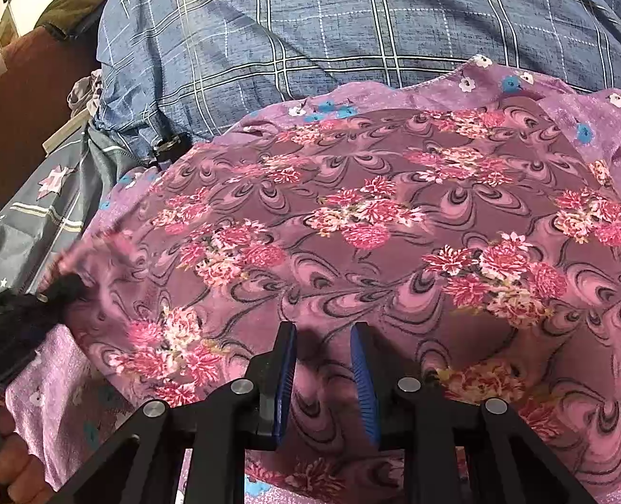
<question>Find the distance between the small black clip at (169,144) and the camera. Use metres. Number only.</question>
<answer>0.424</answer>
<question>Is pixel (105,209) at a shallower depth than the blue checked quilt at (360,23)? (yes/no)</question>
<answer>no</answer>
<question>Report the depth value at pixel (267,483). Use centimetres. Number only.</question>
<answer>9.9</answer>
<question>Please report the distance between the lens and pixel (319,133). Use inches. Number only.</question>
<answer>10.6</answer>
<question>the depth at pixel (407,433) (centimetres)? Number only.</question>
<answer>6.1</answer>
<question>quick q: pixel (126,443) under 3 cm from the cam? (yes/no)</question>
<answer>no</answer>
